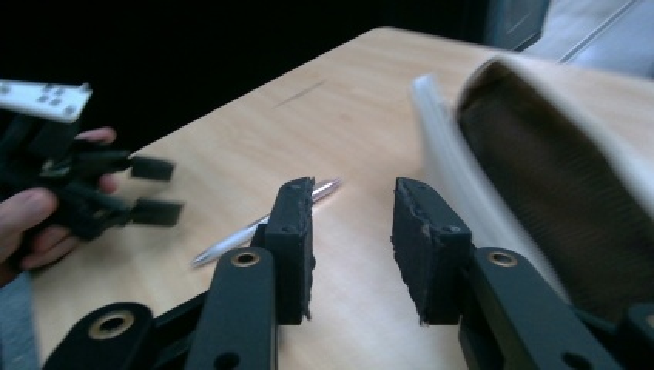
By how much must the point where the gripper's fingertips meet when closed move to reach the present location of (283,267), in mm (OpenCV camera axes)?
(-18, 11, -39)

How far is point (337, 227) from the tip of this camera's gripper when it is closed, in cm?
17.6

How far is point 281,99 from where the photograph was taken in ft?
1.530

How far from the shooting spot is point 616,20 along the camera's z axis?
6.109 ft

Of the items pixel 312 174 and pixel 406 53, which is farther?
pixel 406 53

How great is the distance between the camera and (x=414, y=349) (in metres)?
0.207

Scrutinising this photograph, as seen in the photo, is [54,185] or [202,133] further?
[202,133]

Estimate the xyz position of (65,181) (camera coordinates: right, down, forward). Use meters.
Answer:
(-0.202, -0.003, 0.258)

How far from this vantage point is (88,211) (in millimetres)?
254

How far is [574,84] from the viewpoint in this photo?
15.10 inches

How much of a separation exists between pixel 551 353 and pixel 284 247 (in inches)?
1.91

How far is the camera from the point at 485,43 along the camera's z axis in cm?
137.4

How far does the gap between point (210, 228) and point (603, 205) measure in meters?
0.284

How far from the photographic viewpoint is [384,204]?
0.973 feet

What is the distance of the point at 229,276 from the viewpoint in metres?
0.062

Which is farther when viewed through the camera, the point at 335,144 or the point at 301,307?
the point at 335,144

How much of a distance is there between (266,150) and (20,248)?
234mm

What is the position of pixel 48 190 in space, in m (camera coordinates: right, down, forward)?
(-0.205, 0.004, 0.246)

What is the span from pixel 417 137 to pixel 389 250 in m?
0.146

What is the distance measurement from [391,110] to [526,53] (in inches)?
69.34

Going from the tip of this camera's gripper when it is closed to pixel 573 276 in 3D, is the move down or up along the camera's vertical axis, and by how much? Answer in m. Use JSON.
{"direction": "down", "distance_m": 0.039}

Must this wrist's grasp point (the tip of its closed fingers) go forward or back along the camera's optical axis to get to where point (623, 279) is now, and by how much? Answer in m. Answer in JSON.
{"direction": "forward", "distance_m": 0.023}

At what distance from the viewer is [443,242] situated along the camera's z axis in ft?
0.234

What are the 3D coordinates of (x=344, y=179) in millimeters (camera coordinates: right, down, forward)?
(18, -5, 329)

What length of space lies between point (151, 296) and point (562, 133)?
0.998 feet

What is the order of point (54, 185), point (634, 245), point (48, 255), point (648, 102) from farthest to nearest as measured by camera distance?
point (648, 102), point (48, 255), point (54, 185), point (634, 245)

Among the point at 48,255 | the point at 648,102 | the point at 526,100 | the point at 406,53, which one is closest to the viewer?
the point at 526,100
